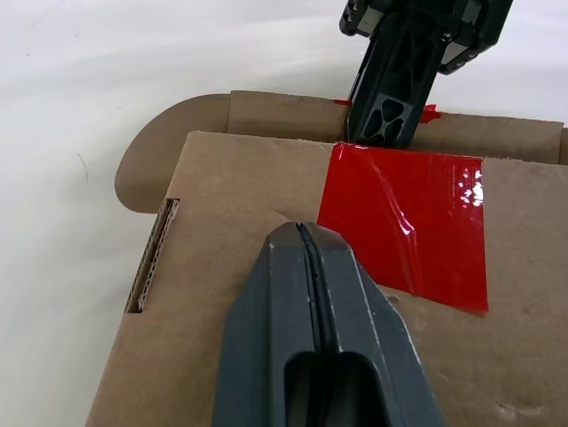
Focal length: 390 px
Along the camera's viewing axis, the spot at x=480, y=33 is 14.0cm out.
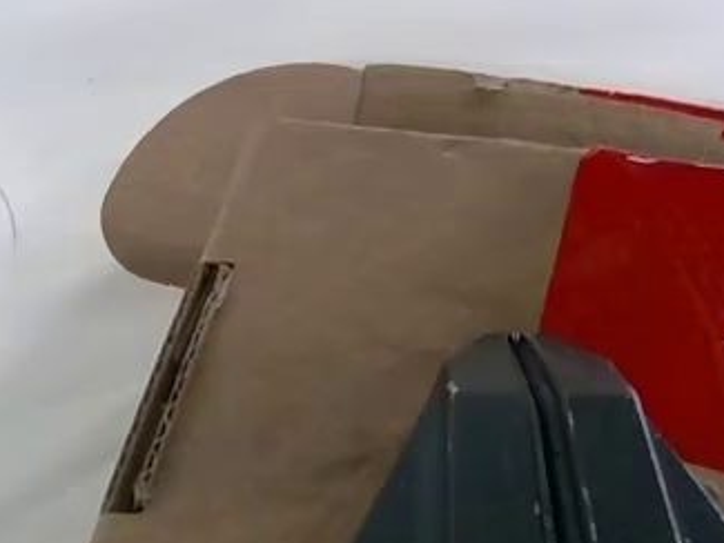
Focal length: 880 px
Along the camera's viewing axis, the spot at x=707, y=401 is 9.6cm out.
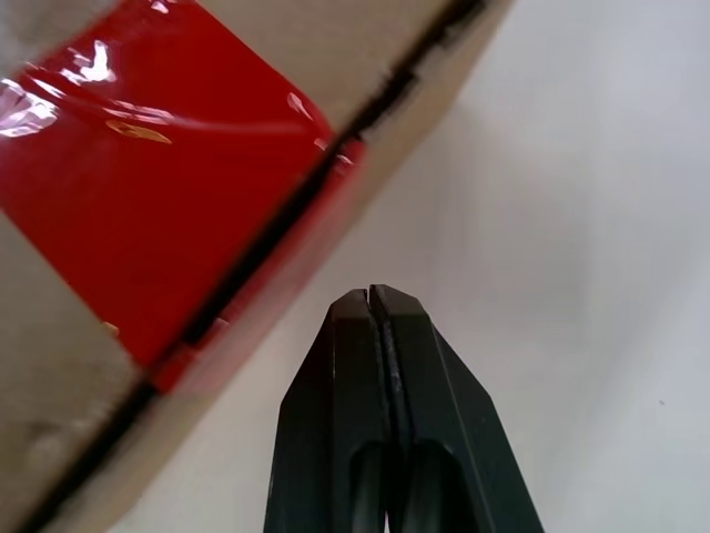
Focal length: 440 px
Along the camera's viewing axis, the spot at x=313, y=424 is 6.1cm out.
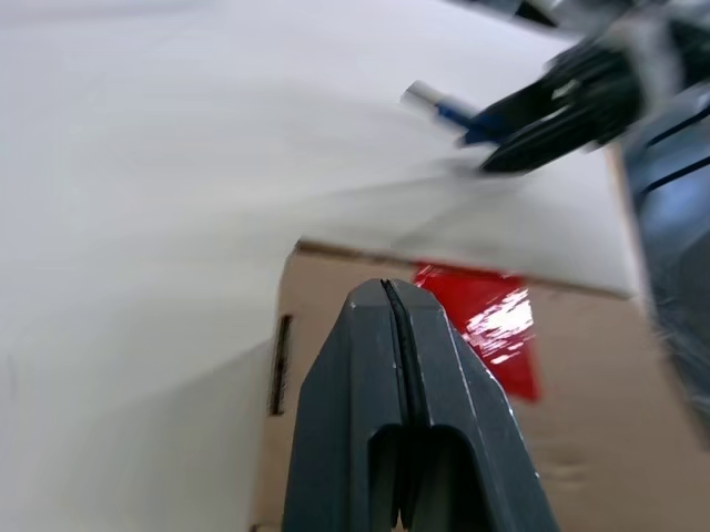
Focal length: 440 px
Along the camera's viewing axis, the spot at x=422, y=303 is 7.6cm out.
